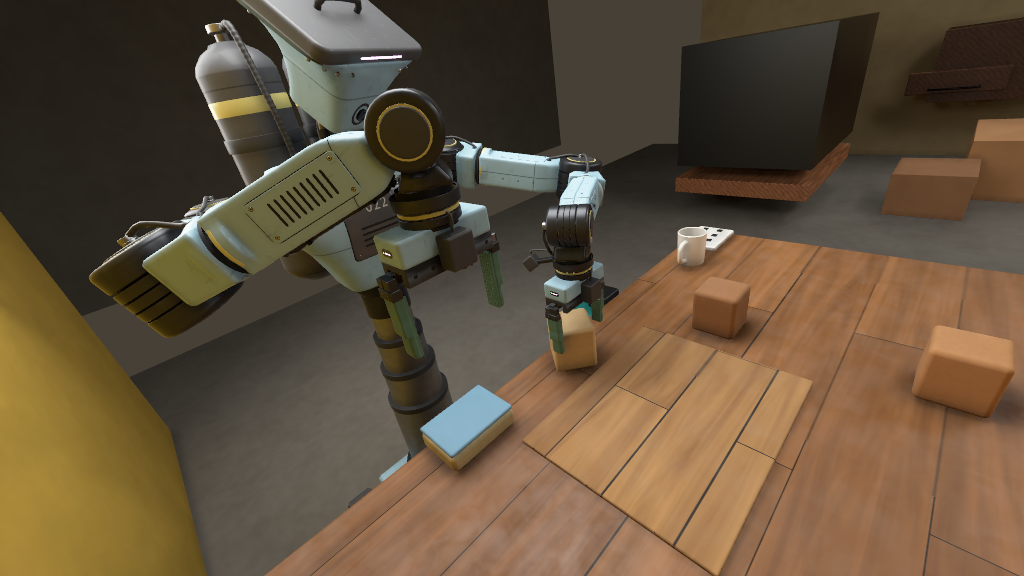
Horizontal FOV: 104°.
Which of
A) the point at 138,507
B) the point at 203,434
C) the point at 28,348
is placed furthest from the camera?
the point at 203,434

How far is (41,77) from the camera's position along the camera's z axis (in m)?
3.209

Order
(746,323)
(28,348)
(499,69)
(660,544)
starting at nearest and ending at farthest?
1. (660,544)
2. (746,323)
3. (28,348)
4. (499,69)

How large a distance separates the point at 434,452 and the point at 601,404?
0.932ft

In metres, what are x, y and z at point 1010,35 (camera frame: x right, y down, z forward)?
(3.849, -1.950, 3.109)

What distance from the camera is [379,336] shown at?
0.984m

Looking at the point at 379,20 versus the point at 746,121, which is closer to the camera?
the point at 379,20

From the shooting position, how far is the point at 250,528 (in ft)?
4.973

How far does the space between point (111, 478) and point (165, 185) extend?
3.860m

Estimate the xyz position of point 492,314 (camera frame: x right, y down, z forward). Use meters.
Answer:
(-0.126, 0.172, 2.606)

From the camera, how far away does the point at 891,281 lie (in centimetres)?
86.4

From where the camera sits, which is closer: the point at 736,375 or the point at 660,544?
the point at 660,544

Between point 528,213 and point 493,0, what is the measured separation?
377.6 centimetres

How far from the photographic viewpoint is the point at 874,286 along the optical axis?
858mm

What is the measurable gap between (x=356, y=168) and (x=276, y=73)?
634 millimetres

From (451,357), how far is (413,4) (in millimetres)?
4974

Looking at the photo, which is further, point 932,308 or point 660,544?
point 932,308

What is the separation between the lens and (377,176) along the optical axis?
0.358 meters

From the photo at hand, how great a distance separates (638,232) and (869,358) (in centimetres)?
283.2

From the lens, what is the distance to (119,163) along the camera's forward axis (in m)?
3.627

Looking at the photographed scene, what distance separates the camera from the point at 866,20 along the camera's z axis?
9.383 ft

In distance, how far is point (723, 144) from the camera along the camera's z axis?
122.04 inches

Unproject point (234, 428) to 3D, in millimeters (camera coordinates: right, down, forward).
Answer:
(-1394, 706, 2023)
